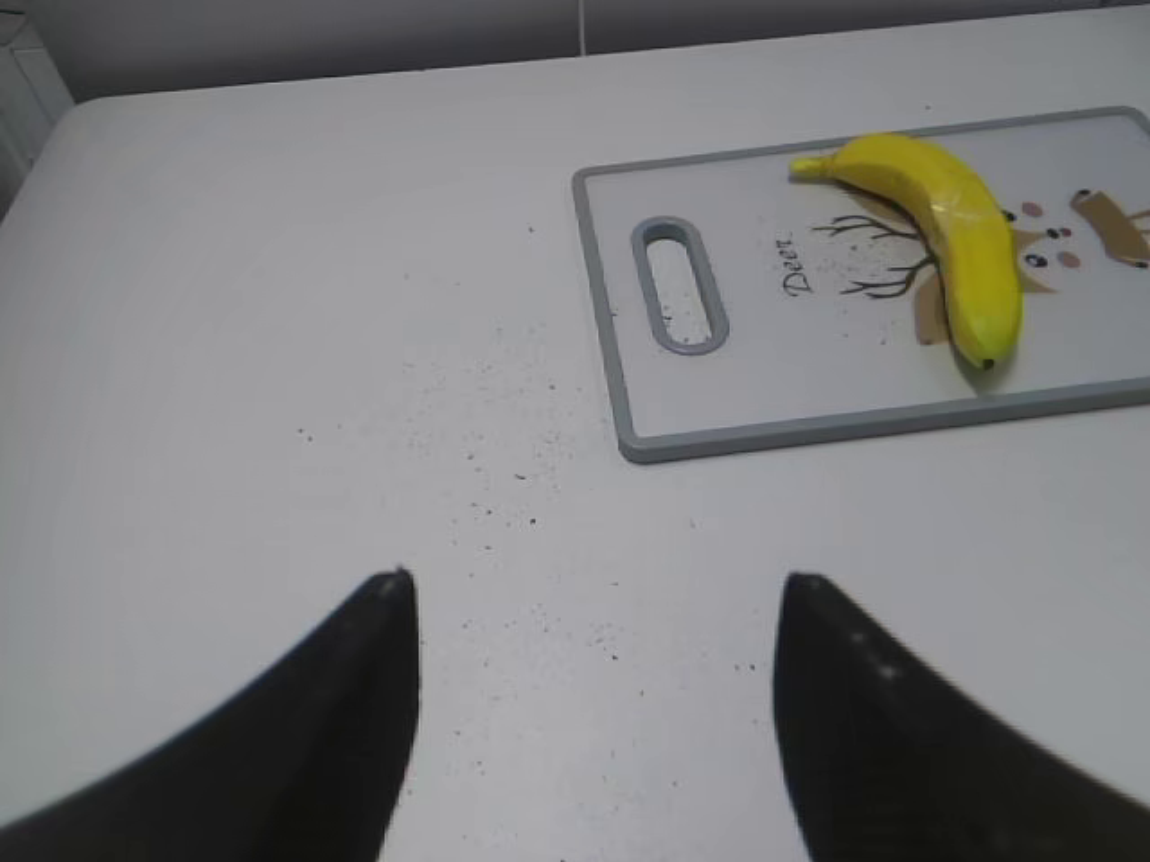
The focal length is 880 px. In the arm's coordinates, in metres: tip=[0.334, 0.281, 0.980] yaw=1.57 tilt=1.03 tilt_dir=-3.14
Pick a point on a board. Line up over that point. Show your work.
Board: pixel (620, 360)
Where the gripper would land: below the picture
Error right in the picture ≈ 0.016 m
Error up in the picture ≈ 0.248 m
Picture right, in the arm's axes = (cos(yaw), sin(yaw)) = (cos(1.57), sin(1.57)) = (0.001, 1.000)
Picture up, in the arm's axes = (-sin(yaw), cos(yaw)) = (-1.000, 0.001)
Move = error right · picture right + error up · picture up = 0.016 · (0.001, 1.000) + 0.248 · (-1.000, 0.001) = (-0.248, 0.016) m
Goal = tip + move = (0.334, 0.281) + (-0.248, 0.016) = (0.086, 0.297) m
Distance to move = √((-0.248)² + 0.016²) = 0.249 m
Lined up before moving (within 0.02 m)? 0.249 ≥ 0.02, so no
